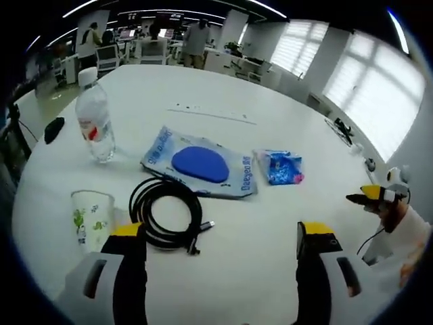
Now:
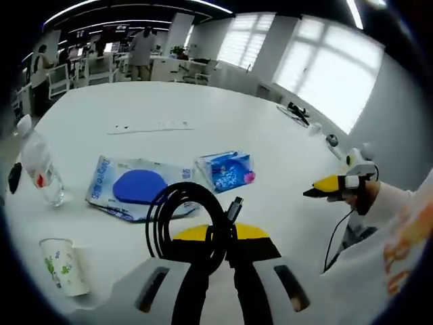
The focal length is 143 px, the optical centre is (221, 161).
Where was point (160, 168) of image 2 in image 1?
[222, 150]
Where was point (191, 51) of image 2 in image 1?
[245, 50]
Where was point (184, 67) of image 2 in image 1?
[236, 64]
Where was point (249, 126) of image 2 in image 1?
[301, 133]
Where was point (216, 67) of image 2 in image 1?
[269, 69]
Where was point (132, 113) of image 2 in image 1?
[194, 96]
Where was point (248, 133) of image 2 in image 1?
[299, 139]
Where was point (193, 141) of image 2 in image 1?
[252, 134]
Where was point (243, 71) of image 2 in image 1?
[295, 78]
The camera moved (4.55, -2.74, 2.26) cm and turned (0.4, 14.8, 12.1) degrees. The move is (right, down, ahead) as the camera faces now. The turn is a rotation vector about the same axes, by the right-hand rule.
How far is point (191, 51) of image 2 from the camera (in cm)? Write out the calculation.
In image 1: (245, 50)
Lens distortion: too large to triangulate
Depth by eye ≈ 460.5 cm
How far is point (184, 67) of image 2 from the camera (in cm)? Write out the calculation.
In image 1: (236, 64)
Lens distortion: too large to triangulate
Depth by eye ≈ 265.4 cm
